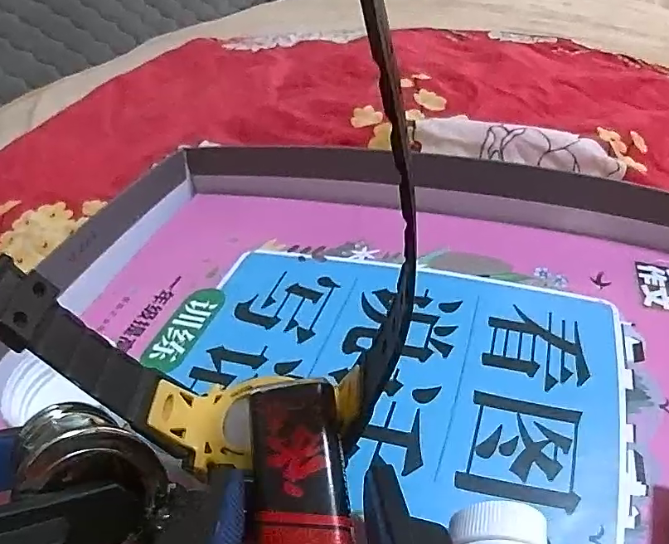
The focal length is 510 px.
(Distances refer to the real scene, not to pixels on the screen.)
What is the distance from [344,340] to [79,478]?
0.345 ft

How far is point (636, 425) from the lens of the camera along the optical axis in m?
0.14

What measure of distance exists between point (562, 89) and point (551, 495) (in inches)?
15.36

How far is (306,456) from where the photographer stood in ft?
0.38

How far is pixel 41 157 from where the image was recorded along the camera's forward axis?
38.6 cm

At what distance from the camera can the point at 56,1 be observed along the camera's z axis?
699 millimetres

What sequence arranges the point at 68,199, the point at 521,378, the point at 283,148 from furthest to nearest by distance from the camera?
the point at 68,199 → the point at 283,148 → the point at 521,378

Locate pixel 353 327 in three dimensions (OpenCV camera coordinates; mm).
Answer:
(7, 20, 189)

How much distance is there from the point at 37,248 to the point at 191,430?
209 mm

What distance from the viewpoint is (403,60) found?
466 millimetres

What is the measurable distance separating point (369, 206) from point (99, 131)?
0.31 m

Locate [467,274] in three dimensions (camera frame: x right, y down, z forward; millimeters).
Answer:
(55, 0, 210)

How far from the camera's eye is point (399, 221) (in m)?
0.25

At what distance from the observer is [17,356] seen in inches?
7.26

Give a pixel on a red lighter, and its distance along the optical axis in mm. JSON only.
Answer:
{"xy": [309, 526], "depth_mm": 105}

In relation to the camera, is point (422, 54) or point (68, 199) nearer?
point (68, 199)

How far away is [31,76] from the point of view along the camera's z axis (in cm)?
68.2

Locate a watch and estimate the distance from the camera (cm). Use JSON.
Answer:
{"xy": [201, 418], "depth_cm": 13.9}

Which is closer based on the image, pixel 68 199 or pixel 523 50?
pixel 68 199
